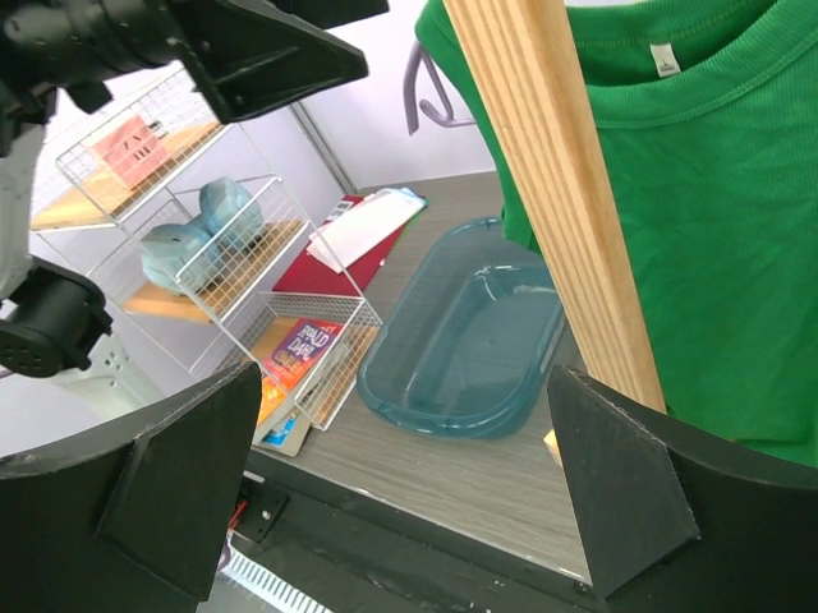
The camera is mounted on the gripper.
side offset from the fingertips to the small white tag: right 13.4 centimetres
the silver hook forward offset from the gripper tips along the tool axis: 28.3 centimetres
